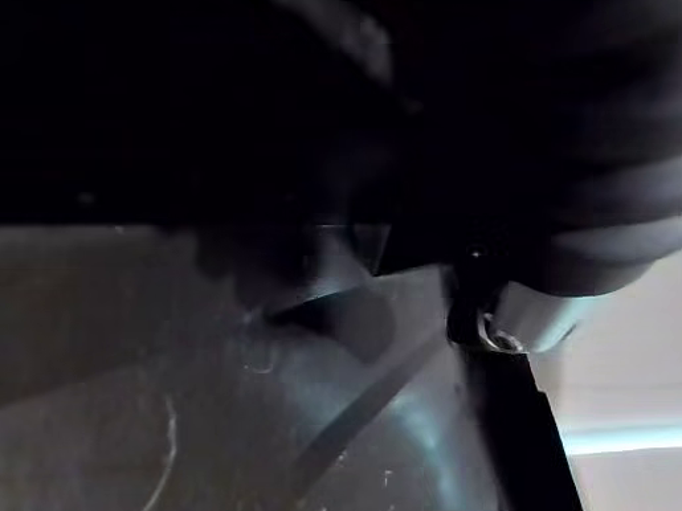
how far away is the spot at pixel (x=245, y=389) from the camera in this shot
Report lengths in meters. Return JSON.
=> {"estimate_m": 0.090}
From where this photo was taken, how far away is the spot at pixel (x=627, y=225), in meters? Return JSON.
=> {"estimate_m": 0.081}
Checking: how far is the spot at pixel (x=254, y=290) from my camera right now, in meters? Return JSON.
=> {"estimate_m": 0.096}
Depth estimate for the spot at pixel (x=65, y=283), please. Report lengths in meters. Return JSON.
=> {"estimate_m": 0.065}
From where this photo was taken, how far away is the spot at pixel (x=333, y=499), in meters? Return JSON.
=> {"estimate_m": 0.102}
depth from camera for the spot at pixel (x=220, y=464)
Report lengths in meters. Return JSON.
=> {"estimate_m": 0.078}
